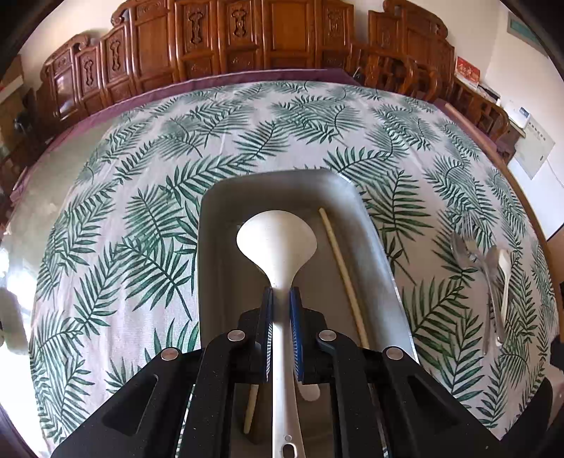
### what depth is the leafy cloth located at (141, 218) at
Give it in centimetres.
21.0 cm

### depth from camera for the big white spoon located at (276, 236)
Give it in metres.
0.129 m

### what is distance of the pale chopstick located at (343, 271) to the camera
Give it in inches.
7.1 in

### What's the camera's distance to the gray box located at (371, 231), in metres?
0.146 m

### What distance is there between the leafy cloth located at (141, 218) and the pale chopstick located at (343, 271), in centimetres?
22.2 cm

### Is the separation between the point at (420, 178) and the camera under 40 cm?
Yes

